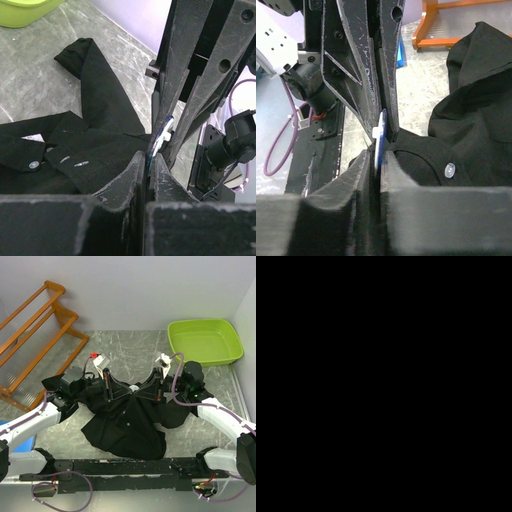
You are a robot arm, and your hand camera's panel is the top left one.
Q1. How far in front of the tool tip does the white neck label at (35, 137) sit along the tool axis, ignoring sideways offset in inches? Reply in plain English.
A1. The remaining forward travel before the fingers are even with the white neck label at (35, 137) is 5.1 in.

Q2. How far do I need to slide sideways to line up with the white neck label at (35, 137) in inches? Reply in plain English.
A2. I need to move sideways to line up with the white neck label at (35, 137), and the move is 7.4 in to the left.

